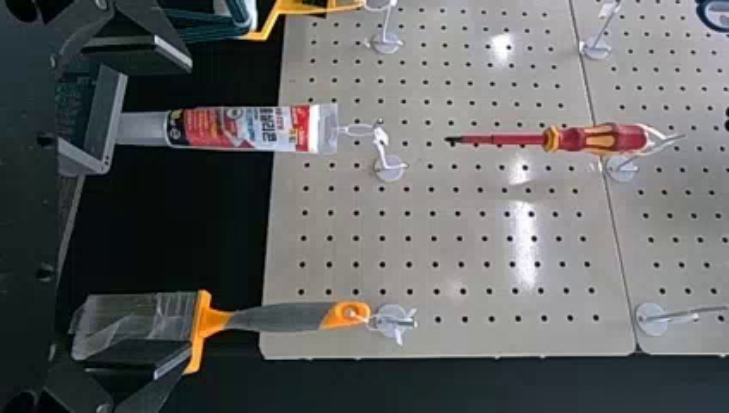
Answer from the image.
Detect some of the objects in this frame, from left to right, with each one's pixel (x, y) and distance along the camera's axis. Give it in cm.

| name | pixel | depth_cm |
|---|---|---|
| white pegboard hook | [385, 42] | 48.7 |
| white pegboard hook | [391, 320] | 38.8 |
| gray pegboard | [497, 252] | 41.8 |
| white pegboard hook | [595, 47] | 49.9 |
| red screwdriver | [609, 138] | 35.5 |
| white pegboard hook | [623, 167] | 44.8 |
| white pegboard hook | [654, 320] | 39.6 |
| gray pegboard | [666, 71] | 49.7 |

